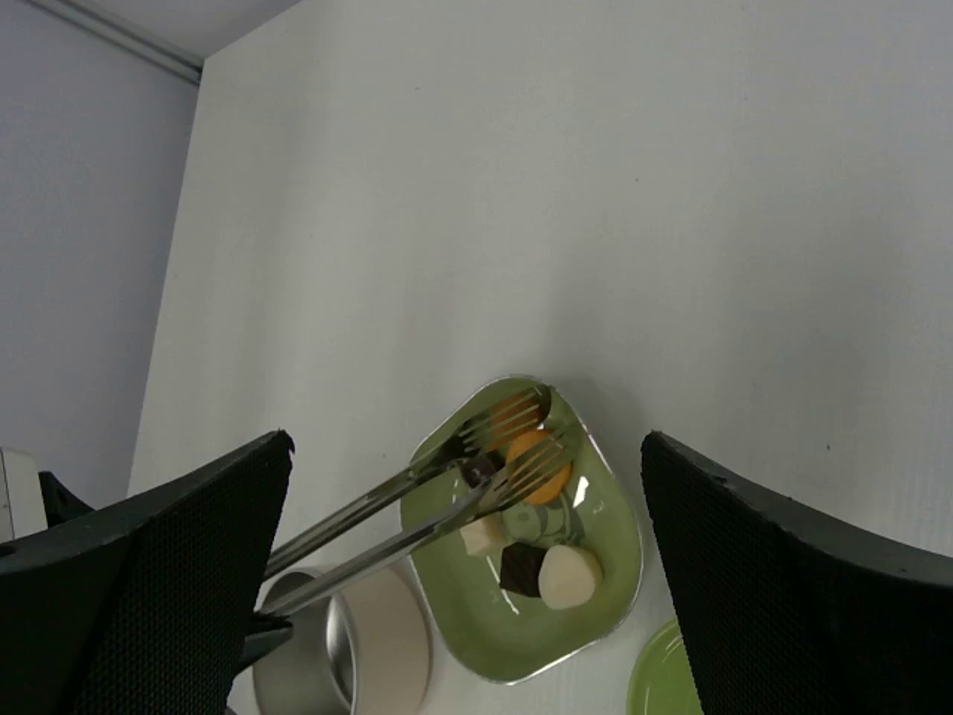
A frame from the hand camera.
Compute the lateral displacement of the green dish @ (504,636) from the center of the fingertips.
Right 2.0 centimetres.
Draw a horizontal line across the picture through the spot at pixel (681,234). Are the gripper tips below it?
Yes.
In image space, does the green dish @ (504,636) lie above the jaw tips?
No.
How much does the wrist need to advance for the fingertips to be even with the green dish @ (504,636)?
1.4 centimetres.
